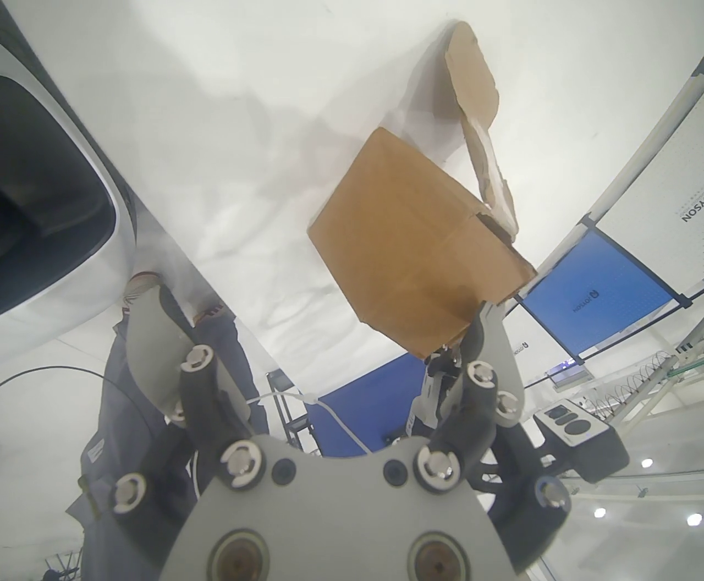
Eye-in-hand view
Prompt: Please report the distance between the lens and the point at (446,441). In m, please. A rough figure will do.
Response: 0.07 m from the camera.

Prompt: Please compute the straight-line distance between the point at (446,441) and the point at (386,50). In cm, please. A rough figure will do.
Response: My estimate is 16 cm.

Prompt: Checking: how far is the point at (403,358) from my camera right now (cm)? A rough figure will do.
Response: Roughly 68 cm.

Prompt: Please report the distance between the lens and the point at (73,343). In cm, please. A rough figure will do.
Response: Somewhere near 95 cm.

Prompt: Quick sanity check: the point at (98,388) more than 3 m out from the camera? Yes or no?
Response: no

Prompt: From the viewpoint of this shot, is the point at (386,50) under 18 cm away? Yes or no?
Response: yes

